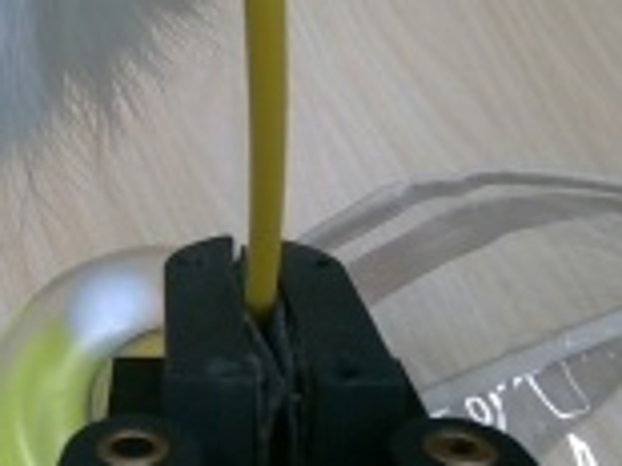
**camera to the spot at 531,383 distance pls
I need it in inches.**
16.0 in from the camera.

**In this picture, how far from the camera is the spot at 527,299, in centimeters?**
Around 42.2 cm.

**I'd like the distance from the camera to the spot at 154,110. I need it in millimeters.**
Depth: 414 mm.

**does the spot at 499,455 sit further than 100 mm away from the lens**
No

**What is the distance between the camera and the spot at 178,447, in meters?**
Its depth is about 0.072 m.

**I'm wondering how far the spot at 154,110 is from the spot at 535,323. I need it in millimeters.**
203 mm

